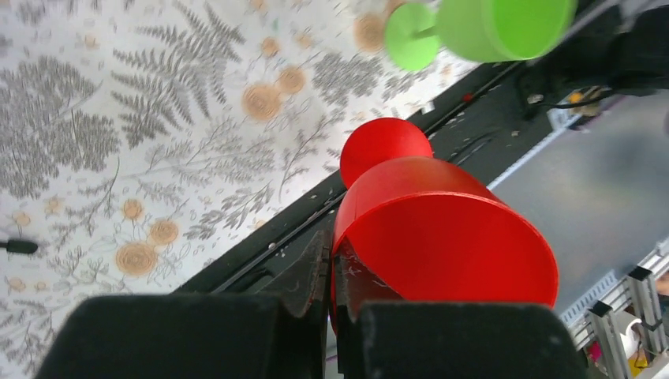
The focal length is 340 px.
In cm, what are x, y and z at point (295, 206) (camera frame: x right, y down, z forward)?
(-4.9, 1.6, 41.0)

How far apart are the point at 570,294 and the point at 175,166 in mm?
703

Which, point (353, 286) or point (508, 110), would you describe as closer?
point (353, 286)

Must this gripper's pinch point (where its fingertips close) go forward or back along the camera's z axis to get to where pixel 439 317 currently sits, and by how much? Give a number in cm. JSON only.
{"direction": "back", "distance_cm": 11.7}

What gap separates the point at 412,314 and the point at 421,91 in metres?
0.43

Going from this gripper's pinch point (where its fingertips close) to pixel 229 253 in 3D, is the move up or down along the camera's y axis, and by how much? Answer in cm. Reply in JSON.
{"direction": "down", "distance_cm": 5.1}

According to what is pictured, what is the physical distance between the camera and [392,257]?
0.539ft

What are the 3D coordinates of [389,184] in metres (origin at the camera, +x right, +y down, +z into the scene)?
(0.019, -0.003, 0.120)

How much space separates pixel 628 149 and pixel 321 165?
0.55 metres

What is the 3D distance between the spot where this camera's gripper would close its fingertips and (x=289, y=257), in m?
0.28

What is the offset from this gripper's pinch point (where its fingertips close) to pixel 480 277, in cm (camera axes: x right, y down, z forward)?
(6.6, 1.8, 0.0)

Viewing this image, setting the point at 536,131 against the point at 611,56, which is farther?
the point at 536,131

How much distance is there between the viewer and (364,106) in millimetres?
404

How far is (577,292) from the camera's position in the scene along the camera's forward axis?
2.085 feet

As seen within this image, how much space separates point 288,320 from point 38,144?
385 mm

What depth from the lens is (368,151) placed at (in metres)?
0.26

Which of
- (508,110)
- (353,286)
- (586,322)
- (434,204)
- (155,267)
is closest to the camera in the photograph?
(353,286)

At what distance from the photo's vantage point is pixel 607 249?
631 millimetres

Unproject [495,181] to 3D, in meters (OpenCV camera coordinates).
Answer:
(0.234, -0.016, 0.496)

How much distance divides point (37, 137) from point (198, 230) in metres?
0.17

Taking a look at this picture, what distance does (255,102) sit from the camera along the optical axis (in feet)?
1.19

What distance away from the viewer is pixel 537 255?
126 millimetres

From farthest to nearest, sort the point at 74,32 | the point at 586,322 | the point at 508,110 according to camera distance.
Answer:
the point at 586,322 → the point at 508,110 → the point at 74,32

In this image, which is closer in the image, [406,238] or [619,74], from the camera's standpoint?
[406,238]

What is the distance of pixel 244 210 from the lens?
38.9 cm

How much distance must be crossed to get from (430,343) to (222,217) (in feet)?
1.24

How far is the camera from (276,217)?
406mm
